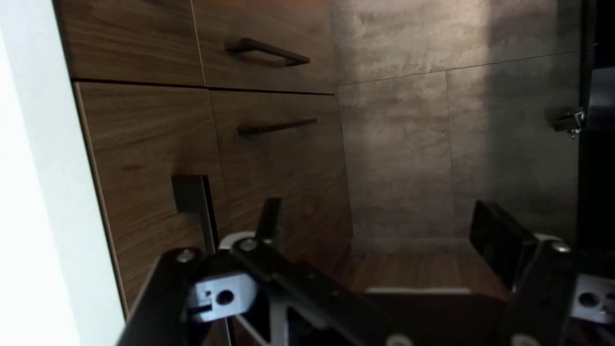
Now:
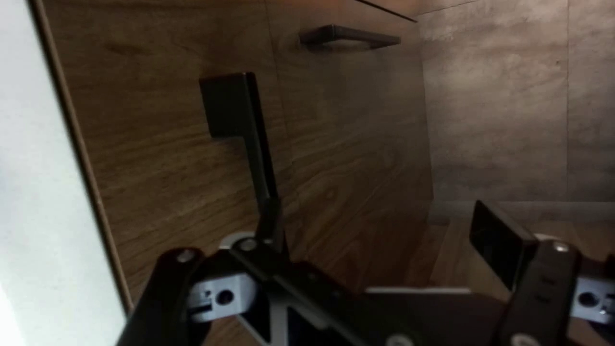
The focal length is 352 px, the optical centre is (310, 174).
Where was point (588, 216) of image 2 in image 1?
[470, 249]
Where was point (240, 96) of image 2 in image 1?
[198, 189]
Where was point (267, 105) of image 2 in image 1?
[214, 184]
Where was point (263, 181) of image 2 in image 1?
[210, 240]
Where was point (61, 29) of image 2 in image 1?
[101, 164]
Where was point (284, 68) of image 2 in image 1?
[226, 156]
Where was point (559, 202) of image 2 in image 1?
[449, 238]
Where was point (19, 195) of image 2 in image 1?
[79, 257]
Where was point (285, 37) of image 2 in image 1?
[227, 135]
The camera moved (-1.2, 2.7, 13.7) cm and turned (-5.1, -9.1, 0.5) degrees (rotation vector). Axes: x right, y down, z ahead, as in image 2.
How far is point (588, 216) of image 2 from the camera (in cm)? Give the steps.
In image 1: (470, 249)
Lens distortion: small
Corrected for the turn = (470, 249) rotated by (5.1, 9.1, -0.5) degrees = (541, 220)
Shift in x = 541 − 588 = -47 px
Pixels from centre = 541 − 310 = 231 px
Depth = (focal length × move right − pixels from centre × move ahead) / shift = (352 × (-1.2) − 231 × 13.7) / (-47) = (-422.4 − 3164.7) / (-47) = -3587.1 / (-47) = 76.3 cm
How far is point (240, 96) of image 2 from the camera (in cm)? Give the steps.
In image 1: (198, 189)
Lens distortion: small
Corrected for the turn = (198, 189) rotated by (5.1, 9.1, -0.5) degrees = (257, 158)
Shift in y = 158 − 96 = 62 px
Pixels from centre = 158 − 174 = -16 px
Depth = (focal length × move down − pixels from centre × move ahead) / shift = (352 × 2.7 − (-16) × 13.7) / 62 = (950.4 − (-219.2)) / 62 = 1169.6 / 62 = 18.9 cm
